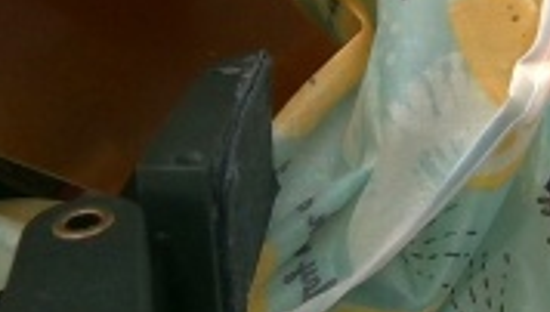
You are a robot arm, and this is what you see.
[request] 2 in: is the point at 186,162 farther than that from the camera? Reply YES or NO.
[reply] YES.
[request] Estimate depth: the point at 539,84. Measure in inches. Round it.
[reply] 4 in.
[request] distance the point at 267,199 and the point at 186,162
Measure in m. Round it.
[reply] 0.03 m.
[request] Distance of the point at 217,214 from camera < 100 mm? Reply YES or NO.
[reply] YES.
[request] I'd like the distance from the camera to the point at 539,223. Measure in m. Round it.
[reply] 0.12 m.
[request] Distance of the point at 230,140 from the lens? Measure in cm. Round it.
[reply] 8 cm.
